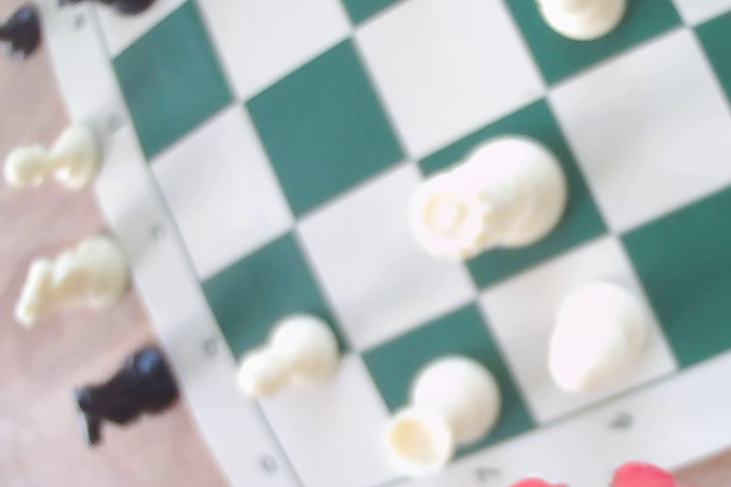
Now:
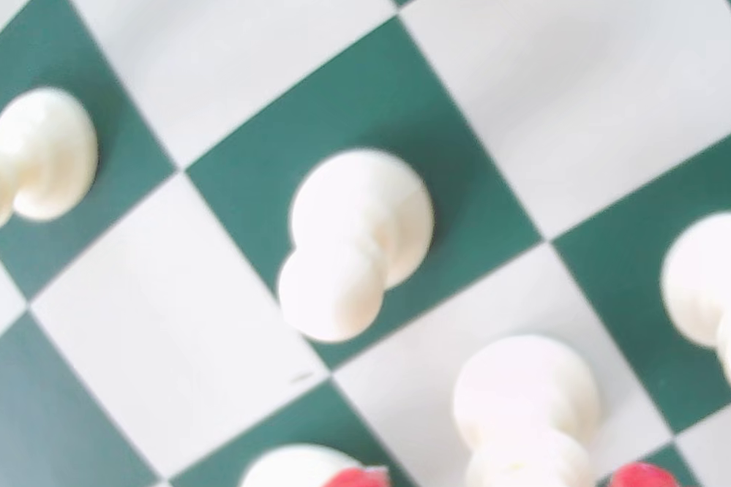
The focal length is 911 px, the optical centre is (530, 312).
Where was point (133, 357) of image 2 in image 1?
[419, 69]
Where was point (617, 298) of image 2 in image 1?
[727, 66]
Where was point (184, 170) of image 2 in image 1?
out of view
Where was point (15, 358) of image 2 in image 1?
[329, 66]
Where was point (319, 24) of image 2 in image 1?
out of view
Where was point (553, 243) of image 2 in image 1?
[692, 26]
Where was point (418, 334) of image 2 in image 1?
[606, 72]
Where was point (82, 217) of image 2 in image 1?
out of view
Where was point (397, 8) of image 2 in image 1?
out of view
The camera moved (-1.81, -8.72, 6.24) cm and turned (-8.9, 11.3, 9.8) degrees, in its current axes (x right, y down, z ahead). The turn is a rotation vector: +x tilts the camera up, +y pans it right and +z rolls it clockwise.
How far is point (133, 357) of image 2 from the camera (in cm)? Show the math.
Match in image 1: (419, 69)
Lens distortion: too large to triangulate
Estimated depth ≈ 12.6 cm
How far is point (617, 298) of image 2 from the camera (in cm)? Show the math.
Match in image 1: (727, 66)
Lens distortion: too large to triangulate
Estimated depth ≈ 12.5 cm
